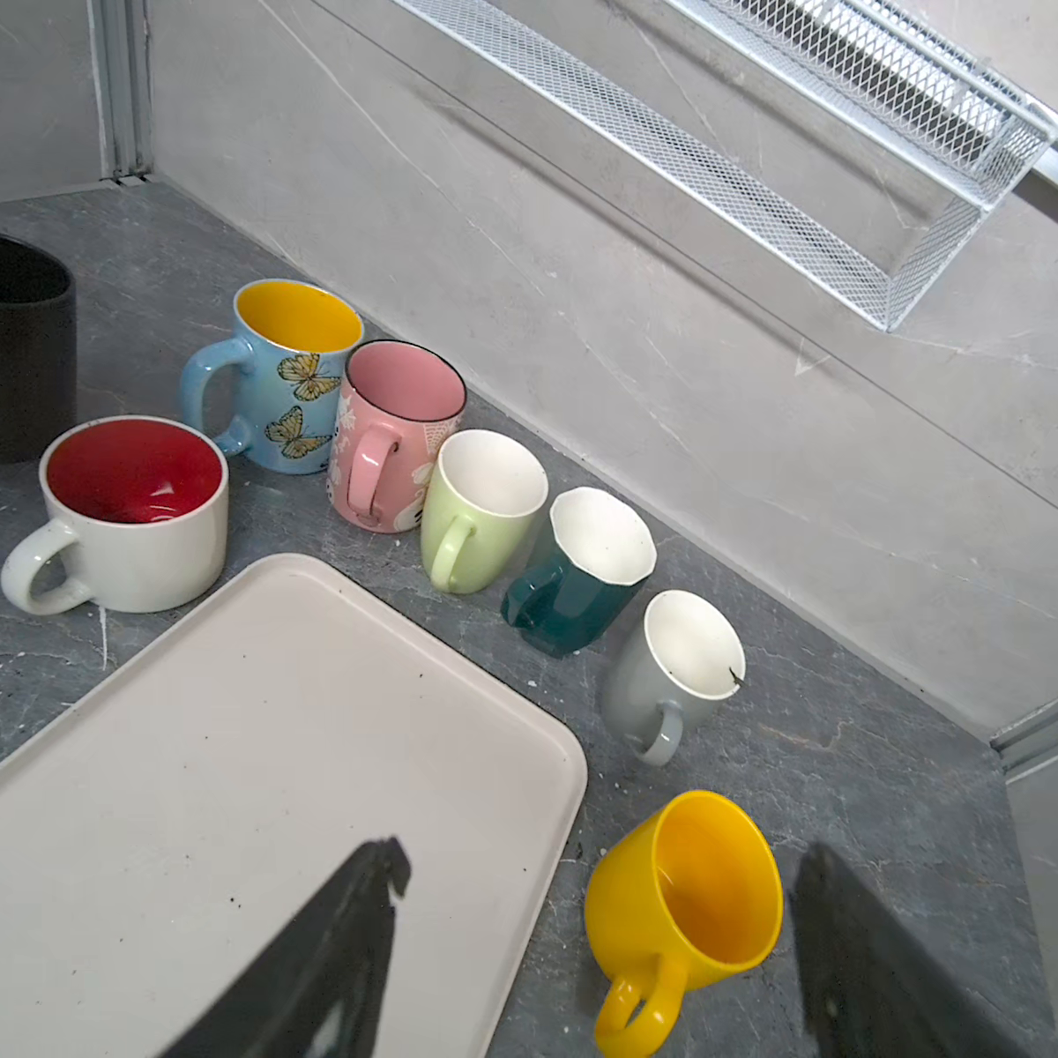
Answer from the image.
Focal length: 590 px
[request] To move the handle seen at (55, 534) farther from the middle of the picture, which way would it have to go, left or right?
(A) left
(B) right
[reply] A
[request] Is the x-value of the black mug seen at (20, 284) larger than that of the yellow mug seen at (684, 890) in the image?
(A) yes
(B) no
[reply] B
[request] If y increases upward from the bottom of the image, is the y of the handle minus the y of the grey mug seen at (678, 703) positive or negative?
(A) positive
(B) negative
[reply] A
[request] Is more or less of the beige tray seen at (67, 912) found on the photo's right half than on its left half?
(A) more
(B) less
[reply] B
[request] Which direction, right or left in the image, do you nudge the black mug seen at (20, 284) to move it farther from the yellow mug seen at (684, 890)?
(A) left
(B) right
[reply] A
[request] Would the handle have to move leftward in the picture to reach its centre?
(A) yes
(B) no
[reply] B
